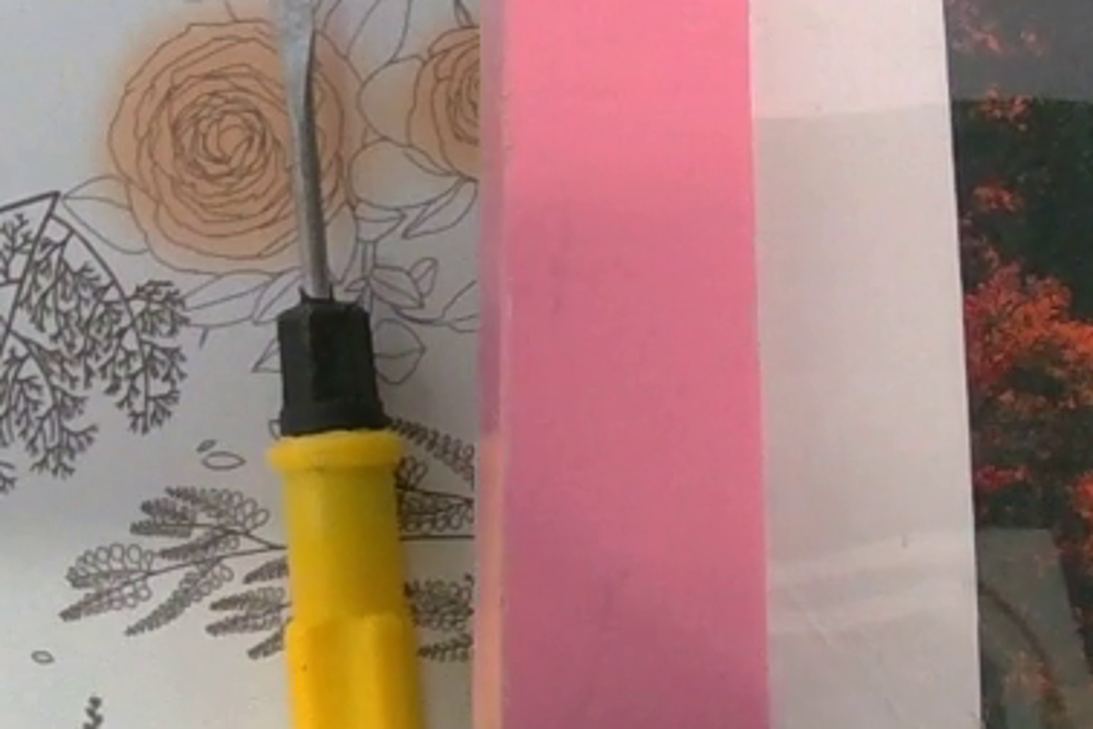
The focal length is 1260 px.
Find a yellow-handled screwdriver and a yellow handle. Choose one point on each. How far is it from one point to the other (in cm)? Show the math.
Yellow-handled screwdriver: pixel (336, 452), depth ≈ 17.3 cm
Yellow handle: pixel (354, 632), depth ≈ 17.1 cm
Difference in the image plane ≈ 2.4 cm
Depth difference = 17.3 - 17.1 = 0.2 cm
Distance = sqrt(difference in the image plane^2 + depth difference^2) = sqrt(2.4^2 + 0.2^2) = 2.4 cm
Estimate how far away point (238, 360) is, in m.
0.19
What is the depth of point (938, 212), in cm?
18.3
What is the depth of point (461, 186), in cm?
19.4
